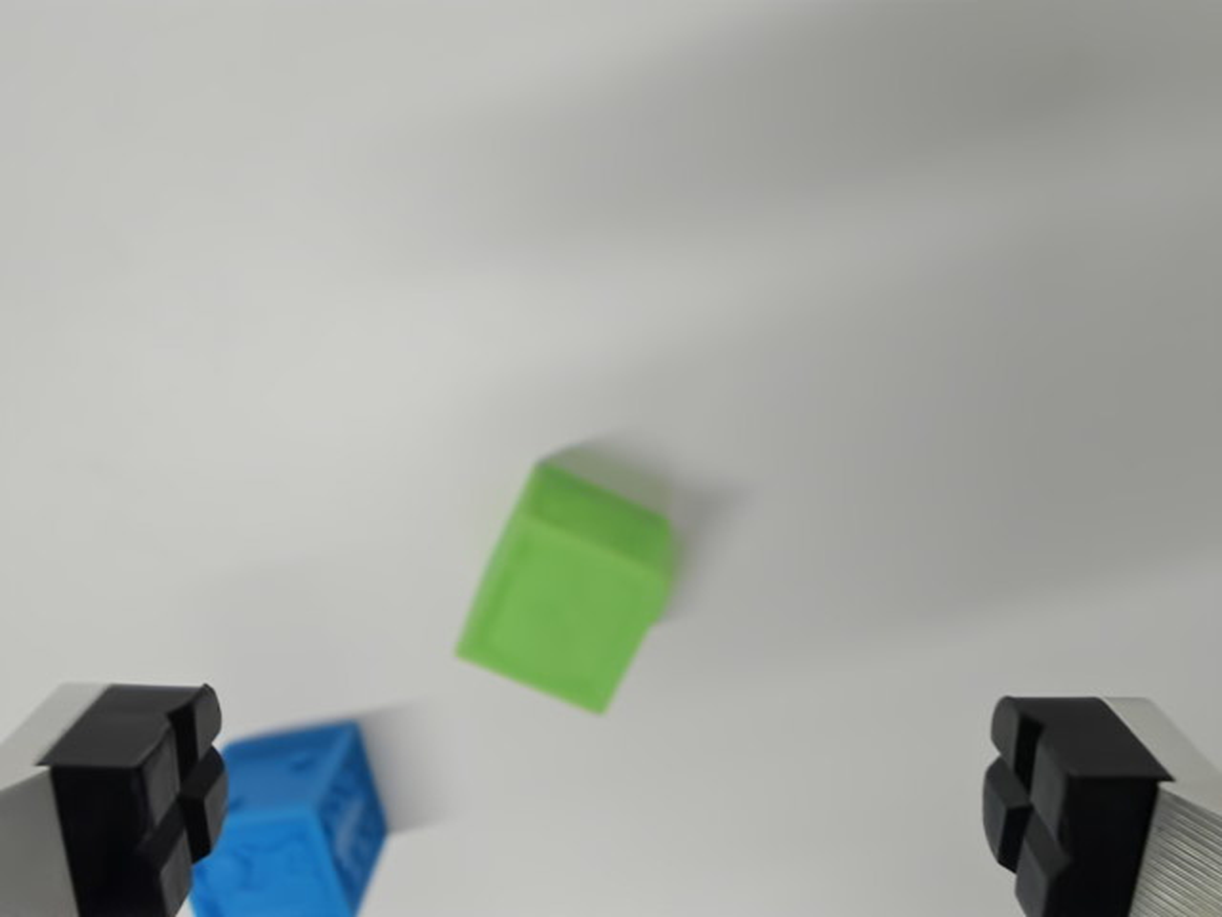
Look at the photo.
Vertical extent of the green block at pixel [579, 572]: 0.053m
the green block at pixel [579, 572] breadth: 0.055m
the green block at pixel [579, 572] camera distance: 0.304m
